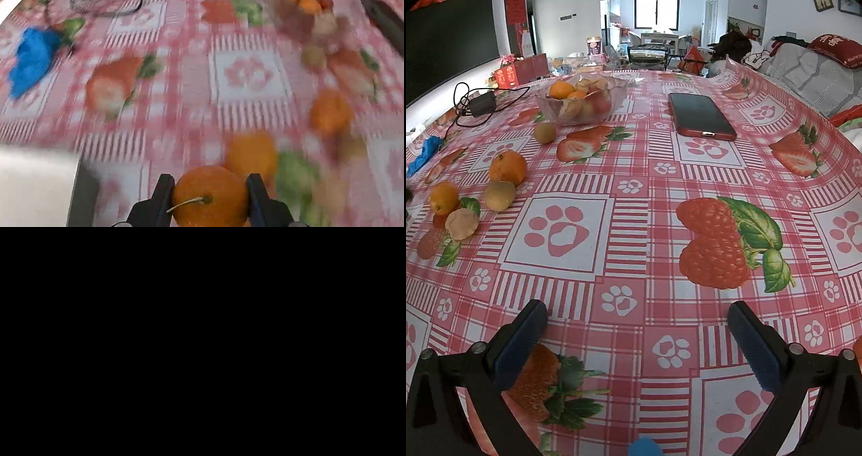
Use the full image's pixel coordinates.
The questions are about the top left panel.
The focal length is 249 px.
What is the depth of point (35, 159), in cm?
15.5
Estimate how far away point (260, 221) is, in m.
0.09
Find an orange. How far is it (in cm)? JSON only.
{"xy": [210, 209], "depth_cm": 8.9}
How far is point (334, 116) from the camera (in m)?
0.17
